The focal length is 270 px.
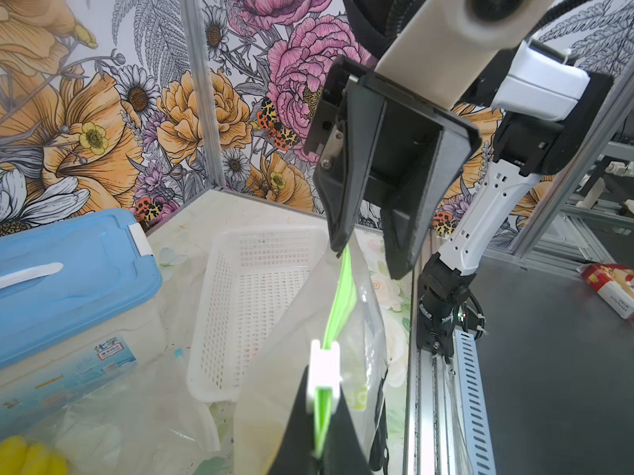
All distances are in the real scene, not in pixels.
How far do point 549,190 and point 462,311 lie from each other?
37.4cm

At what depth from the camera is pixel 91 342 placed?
0.382m

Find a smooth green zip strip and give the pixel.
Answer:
(343, 288)

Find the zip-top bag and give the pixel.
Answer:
(357, 325)

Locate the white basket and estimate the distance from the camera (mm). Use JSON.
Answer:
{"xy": [254, 288], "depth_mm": 619}

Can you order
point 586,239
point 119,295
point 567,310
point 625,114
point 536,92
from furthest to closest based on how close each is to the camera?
point 586,239 > point 567,310 > point 625,114 > point 119,295 > point 536,92

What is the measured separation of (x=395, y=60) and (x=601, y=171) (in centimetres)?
117.5

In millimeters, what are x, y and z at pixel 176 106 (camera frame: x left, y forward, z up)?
(405, 768, 354)

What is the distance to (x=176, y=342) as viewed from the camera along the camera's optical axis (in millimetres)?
515

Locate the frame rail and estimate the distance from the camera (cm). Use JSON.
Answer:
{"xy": [423, 391], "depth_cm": 48.1}

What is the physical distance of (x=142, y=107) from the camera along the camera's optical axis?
0.676m

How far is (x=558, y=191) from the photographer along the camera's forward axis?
0.636 meters

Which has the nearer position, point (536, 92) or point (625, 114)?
point (536, 92)

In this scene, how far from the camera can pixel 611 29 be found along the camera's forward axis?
1.571 feet

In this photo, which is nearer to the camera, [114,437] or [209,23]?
[114,437]

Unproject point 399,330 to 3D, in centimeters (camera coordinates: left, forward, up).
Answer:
(-17.6, 56.9, -18.5)

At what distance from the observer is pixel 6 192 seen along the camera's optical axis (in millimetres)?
481

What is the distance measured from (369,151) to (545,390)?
2.024 ft

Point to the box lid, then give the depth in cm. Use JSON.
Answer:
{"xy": [32, 263], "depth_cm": 40.1}

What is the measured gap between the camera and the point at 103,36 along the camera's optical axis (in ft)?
1.824

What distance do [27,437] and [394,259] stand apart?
579 millimetres

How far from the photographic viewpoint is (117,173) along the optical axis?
26.03 inches
